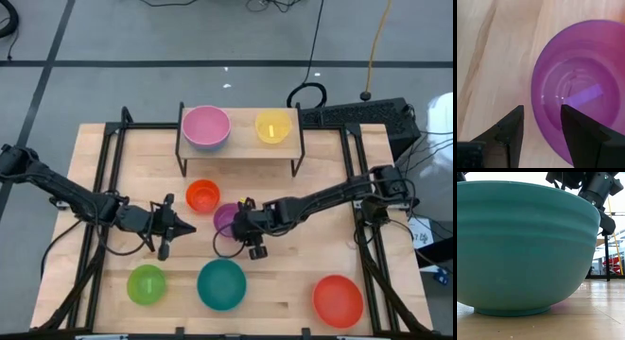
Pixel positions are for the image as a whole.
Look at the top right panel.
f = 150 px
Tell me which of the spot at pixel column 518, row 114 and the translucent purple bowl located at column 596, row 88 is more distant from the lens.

The translucent purple bowl located at column 596, row 88 is farther.

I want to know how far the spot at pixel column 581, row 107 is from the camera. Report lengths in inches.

5.8in or so.

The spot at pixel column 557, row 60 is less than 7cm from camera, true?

nope

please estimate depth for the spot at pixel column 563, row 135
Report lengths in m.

0.138m, roughly.

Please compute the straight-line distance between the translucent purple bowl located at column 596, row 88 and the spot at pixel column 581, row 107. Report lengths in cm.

They're about 2.4cm apart.

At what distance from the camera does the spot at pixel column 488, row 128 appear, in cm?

I'd say 13.4cm.

